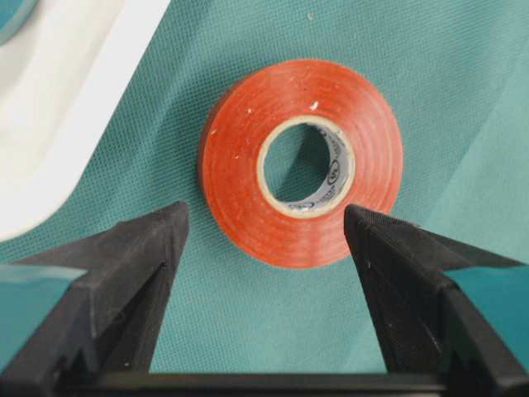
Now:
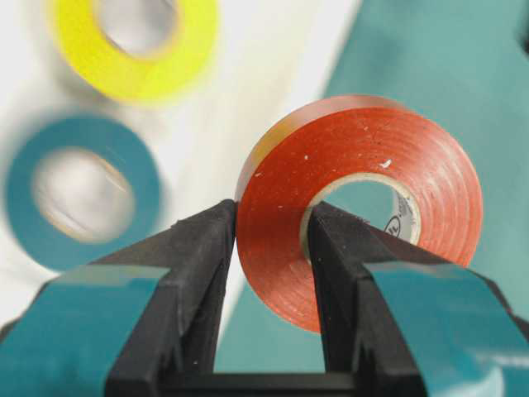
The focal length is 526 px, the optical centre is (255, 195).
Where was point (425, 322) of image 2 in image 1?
on the gripper
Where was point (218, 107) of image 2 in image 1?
out of view
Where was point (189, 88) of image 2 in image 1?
out of view
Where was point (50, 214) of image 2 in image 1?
out of view
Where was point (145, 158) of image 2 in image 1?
out of view
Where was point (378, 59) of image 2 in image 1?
out of view
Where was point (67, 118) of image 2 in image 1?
out of view
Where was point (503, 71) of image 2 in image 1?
out of view
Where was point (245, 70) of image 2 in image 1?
out of view
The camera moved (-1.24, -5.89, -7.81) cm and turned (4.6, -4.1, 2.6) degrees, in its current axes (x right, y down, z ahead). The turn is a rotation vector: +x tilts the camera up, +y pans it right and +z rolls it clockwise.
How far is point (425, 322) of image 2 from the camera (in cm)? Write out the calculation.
Same point in image 1: it moves with the camera, so can't triangulate
Depth by eye ≈ 7.3 cm
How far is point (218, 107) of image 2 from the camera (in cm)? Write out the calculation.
Same point in image 1: out of view, so can't triangulate
Depth by eye ≈ 25.9 cm
